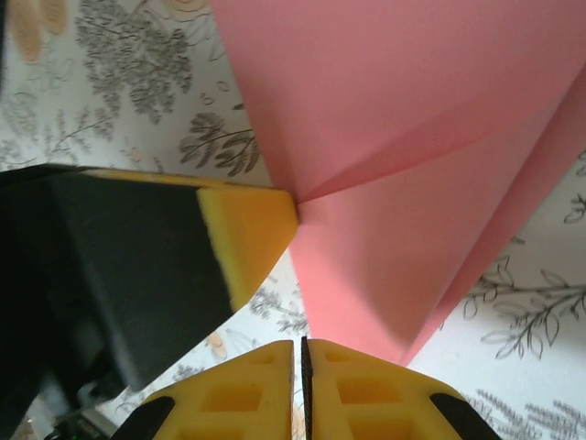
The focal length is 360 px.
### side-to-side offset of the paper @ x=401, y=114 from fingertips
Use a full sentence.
The off-center distance of the paper @ x=401, y=114 from the gripper centerline is 2.7 cm to the right.

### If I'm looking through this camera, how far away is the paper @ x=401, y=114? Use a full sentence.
The scene depth at the paper @ x=401, y=114 is 9.5 cm.

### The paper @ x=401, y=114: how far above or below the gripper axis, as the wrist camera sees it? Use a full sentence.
Viewed through the wrist-mounted camera, the paper @ x=401, y=114 is displaced vertically from the gripper's boresight by 5.7 cm up.

